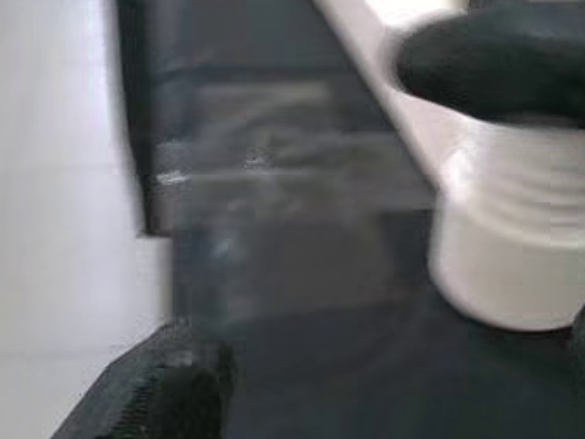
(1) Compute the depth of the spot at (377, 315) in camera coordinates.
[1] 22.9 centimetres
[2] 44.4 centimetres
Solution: [1]
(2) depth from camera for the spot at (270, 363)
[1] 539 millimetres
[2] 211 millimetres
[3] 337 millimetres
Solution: [2]
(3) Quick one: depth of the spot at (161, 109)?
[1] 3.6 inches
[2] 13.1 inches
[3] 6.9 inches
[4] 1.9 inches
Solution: [2]
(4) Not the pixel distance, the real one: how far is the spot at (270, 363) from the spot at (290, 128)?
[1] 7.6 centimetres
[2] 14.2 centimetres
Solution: [2]
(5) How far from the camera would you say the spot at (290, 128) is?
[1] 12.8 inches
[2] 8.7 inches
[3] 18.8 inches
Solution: [1]
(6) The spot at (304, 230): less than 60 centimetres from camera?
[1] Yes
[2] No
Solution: [1]
